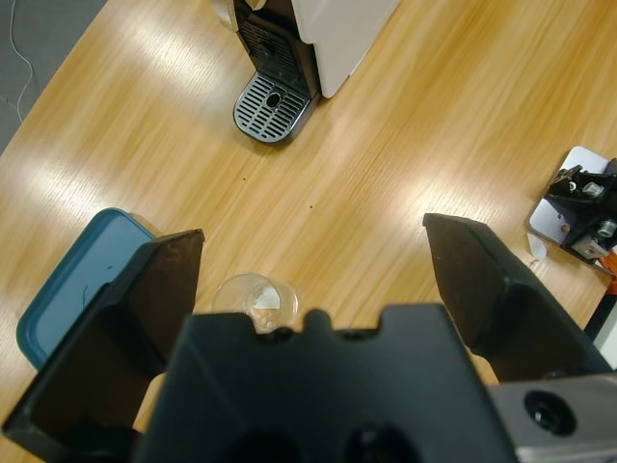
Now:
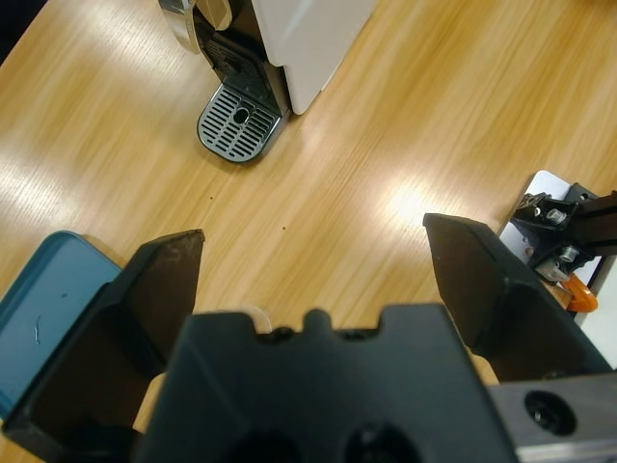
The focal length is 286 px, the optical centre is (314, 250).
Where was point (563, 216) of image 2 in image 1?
[600, 189]
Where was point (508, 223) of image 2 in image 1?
[542, 200]
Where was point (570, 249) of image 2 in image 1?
[608, 223]
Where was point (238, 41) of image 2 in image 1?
[272, 21]
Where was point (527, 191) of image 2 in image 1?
[562, 167]
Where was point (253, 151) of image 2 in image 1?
[283, 132]
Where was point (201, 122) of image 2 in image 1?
[237, 106]
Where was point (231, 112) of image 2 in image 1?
[265, 97]
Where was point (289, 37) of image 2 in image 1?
[320, 15]
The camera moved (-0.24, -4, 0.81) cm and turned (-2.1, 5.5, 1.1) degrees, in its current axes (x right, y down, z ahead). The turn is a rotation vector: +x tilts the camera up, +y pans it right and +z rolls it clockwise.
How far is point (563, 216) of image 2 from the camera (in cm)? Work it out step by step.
Match in image 1: (600, 189)
Lens distortion: small
With the camera's turn undone = (600, 189) rotated by (2.1, -5.5, -1.1) degrees = (551, 179)
Shift in y = 179 - 216 = -37 px
Pixels from centre = 179 - 250 = -71 px
Depth = (focal length × move down - pixels from centre × move ahead) / shift = (286 × (-4) - (-71) × 0.81) / (-37) = (-1144 - (-57.51)) / (-37) = -1086.49 / (-37) = 29.4 cm
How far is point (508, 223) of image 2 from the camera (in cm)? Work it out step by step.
Match in image 1: (542, 200)
Lens distortion: small
With the camera's turn undone = (542, 200) rotated by (2.1, -5.5, -1.1) degrees = (501, 189)
Shift in y = 189 - 223 = -34 px
Pixels from centre = 189 - 250 = -61 px
Depth = (focal length × move down - pixels from centre × move ahead) / shift = (286 × (-4) - (-61) × 0.81) / (-34) = (-1144 - (-49.41)) / (-34) = -1094.59 / (-34) = 32.2 cm
